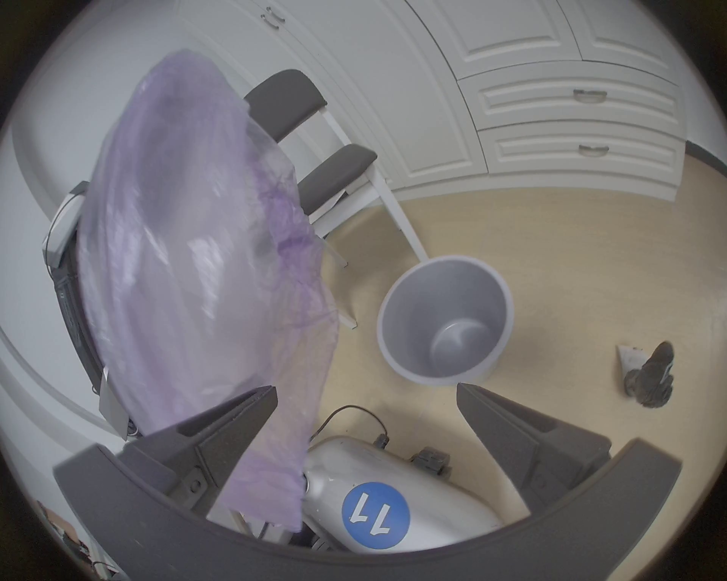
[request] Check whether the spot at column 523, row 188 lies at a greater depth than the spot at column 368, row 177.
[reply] yes
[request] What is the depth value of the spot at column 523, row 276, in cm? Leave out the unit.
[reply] 44.9
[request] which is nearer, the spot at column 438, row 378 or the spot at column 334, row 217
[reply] spot at column 438, row 378
